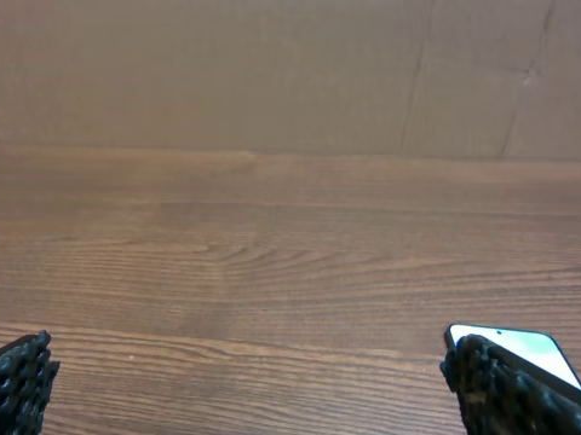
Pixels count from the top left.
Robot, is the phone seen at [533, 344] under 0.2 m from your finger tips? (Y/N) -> N
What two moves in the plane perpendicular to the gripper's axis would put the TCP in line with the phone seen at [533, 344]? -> right 0.216 m; down 0.137 m
